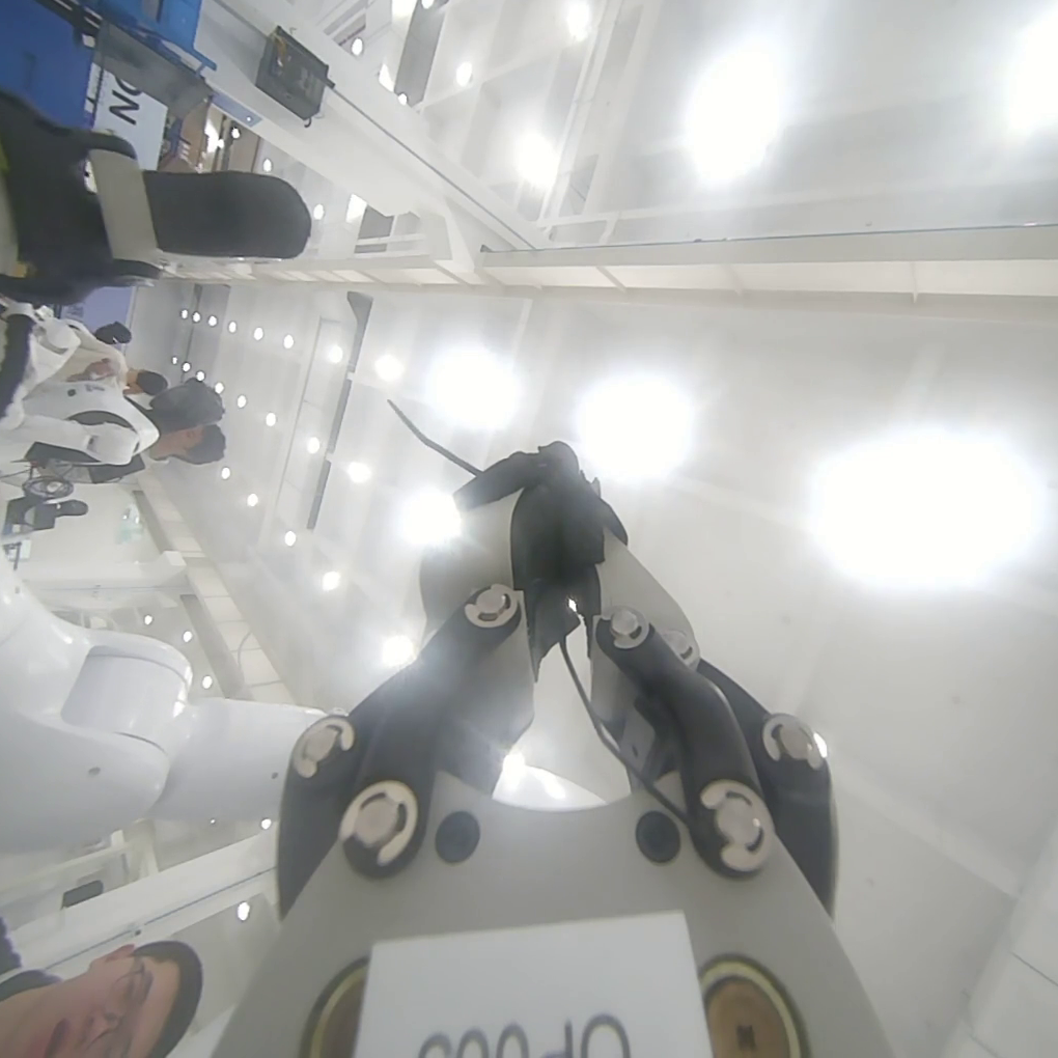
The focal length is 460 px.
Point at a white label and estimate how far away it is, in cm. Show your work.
Pixel: (615, 987)
Opposite edges: (367, 985), (698, 985)
Span in the image = 698 − 367 = 331 px
True span ≈ 3.6 cm
Depth = focal length × true span / span in the image = 460 × 3.6 / 331 = 5.0 cm
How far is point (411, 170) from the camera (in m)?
5.010
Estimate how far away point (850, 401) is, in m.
4.131
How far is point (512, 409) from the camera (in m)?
5.866
